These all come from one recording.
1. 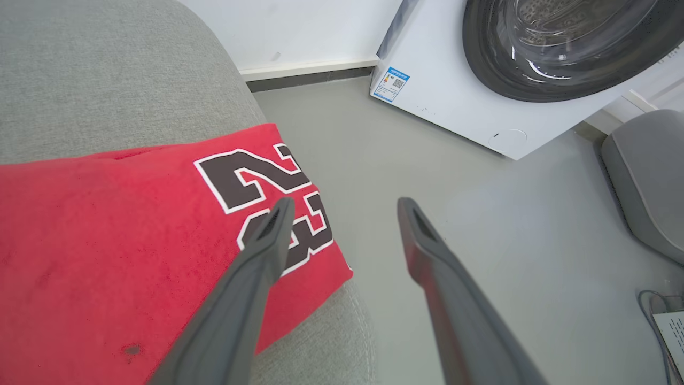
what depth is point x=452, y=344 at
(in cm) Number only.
6.2
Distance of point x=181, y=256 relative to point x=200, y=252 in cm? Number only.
0.9
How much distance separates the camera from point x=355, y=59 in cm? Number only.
84.3
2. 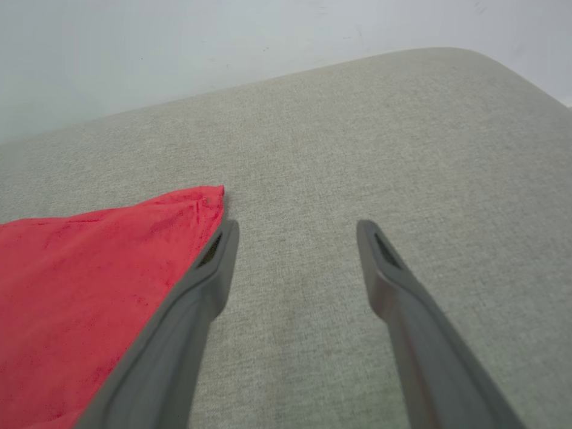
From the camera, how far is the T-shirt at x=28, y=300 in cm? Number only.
18.8
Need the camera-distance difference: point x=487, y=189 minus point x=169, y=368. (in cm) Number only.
13.3
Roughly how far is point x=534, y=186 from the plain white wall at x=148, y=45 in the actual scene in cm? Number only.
53.5
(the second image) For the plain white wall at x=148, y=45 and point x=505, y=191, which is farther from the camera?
plain white wall at x=148, y=45
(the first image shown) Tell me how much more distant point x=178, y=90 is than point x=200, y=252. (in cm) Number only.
8.6
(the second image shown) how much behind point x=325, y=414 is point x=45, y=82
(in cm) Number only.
35.3
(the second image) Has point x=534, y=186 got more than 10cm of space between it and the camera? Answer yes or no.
yes
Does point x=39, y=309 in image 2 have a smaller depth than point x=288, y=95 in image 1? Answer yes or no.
yes
